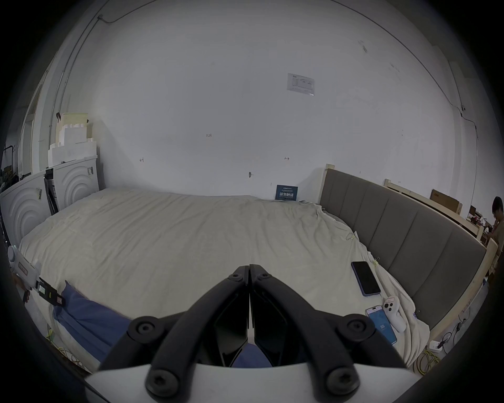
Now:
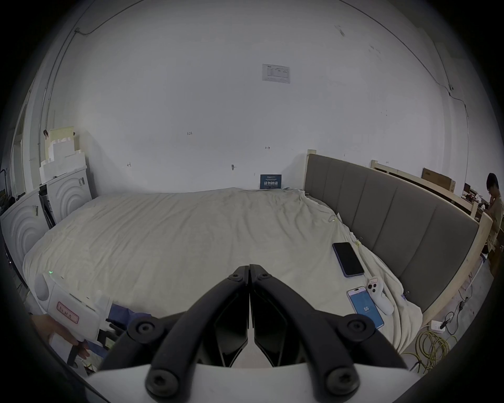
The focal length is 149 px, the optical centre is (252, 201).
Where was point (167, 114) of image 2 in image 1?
[188, 113]
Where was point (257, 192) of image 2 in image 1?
[273, 202]
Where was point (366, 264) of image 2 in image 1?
[382, 284]
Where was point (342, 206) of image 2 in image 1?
[360, 225]
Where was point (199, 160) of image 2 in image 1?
[216, 164]
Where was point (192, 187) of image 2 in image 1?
[205, 190]
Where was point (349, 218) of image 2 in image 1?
[366, 237]
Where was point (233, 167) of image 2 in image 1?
[250, 174]
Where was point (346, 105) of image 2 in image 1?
[366, 123]
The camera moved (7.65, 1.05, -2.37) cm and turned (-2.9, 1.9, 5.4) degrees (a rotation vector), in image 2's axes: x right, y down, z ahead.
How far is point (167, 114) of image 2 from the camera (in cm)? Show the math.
Same point in image 1: (188, 113)
Lens distortion: too large to triangulate
Estimated depth ≈ 93.3 cm
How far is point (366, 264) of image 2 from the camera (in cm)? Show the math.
Same point in image 1: (382, 284)
Lens distortion: too large to triangulate
Estimated depth ≈ 39.2 cm
